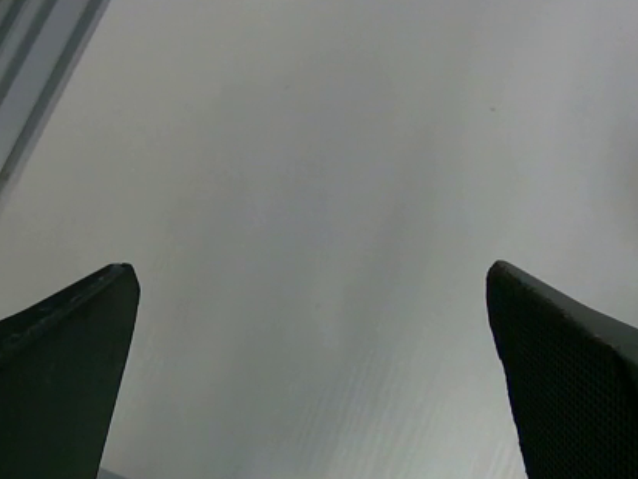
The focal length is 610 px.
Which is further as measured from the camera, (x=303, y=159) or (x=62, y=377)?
(x=303, y=159)

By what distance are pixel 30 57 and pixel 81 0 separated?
53mm

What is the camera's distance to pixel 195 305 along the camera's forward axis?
377mm

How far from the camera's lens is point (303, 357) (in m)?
0.376

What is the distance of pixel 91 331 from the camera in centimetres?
12.1

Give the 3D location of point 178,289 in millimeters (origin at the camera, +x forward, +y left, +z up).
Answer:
(378, 88, -31)

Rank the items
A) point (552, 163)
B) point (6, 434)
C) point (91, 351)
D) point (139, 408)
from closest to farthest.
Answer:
point (6, 434)
point (91, 351)
point (139, 408)
point (552, 163)

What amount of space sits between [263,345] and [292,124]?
143 millimetres

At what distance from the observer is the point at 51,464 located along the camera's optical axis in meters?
0.105

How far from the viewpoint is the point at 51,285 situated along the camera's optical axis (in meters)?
0.375

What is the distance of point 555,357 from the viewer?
0.357ft

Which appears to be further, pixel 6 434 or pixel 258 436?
pixel 258 436

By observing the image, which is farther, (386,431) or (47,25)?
(47,25)

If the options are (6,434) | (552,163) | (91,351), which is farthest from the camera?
(552,163)

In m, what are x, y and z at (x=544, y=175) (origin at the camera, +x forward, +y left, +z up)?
(0.397, -0.148, 0.042)

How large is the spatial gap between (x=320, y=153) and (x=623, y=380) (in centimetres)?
31.9

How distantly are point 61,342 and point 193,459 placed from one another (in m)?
0.285

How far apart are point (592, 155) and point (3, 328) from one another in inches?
15.22

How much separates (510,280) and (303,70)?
296 millimetres

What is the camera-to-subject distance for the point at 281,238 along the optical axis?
0.384 m

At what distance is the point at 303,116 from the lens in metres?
0.395

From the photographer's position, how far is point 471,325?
0.383 meters

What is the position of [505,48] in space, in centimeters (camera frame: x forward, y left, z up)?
(40.7, -12.8, 13.0)
